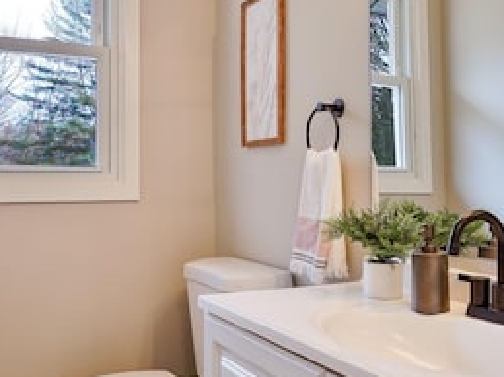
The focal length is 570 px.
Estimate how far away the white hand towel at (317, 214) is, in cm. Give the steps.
Edges: (311, 148), (320, 283)
Physical size ≈ 39.7 cm
Size in pixels = sqrt((320 - 311)^2 + (283 - 148)^2) = 135 px
Distance from the camera = focal length * physical size / size in pixels = 570 * 39.7 / 135 = 167.6 cm
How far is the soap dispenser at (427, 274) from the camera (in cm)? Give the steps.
Edges: (429, 223), (429, 315)
Physical size ≈ 20.2 cm
Size in pixels = 315 - 223 = 92 px
Distance from the camera = focal length * physical size / size in pixels = 570 * 20.2 / 92 = 125.2 cm
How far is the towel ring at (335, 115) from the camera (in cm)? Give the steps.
Edges: (333, 99), (333, 149)
Physical size ≈ 15.2 cm
Size in pixels = 149 - 99 = 50 px
Distance from the camera = focal length * physical size / size in pixels = 570 * 15.2 / 50 = 173.3 cm
